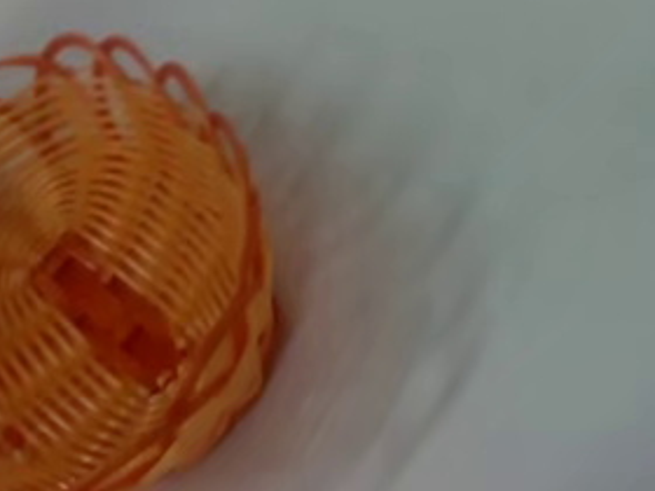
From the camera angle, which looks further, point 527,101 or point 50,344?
point 50,344

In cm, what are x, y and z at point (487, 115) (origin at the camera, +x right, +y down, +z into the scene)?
(4.2, -3.4, 37.0)

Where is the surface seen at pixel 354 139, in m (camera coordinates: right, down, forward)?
(0.007, -0.030, 0.396)

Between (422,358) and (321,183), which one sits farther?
(321,183)

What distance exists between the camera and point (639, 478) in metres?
0.293

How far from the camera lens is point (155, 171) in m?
0.418

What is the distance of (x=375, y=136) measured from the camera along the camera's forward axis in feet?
1.285

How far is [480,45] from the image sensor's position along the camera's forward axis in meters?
0.385

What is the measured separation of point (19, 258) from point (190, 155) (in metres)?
0.076

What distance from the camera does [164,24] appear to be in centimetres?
47.8

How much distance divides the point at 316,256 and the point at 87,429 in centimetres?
7.5

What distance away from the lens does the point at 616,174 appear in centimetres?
33.5

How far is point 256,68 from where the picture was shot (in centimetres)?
43.8

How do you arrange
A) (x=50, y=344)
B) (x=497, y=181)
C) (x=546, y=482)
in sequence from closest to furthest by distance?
(x=546, y=482) < (x=497, y=181) < (x=50, y=344)

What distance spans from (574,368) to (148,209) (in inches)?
6.00

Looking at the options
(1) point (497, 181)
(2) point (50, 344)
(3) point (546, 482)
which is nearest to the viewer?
(3) point (546, 482)

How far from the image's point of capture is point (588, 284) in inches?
12.77

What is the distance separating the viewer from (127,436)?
381 millimetres

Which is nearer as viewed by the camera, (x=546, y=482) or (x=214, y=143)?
(x=546, y=482)

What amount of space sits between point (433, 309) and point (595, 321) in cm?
4.6

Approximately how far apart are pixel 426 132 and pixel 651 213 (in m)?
0.079

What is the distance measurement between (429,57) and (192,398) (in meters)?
0.124

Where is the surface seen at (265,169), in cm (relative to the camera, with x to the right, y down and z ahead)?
(-1.8, -2.2, 41.3)
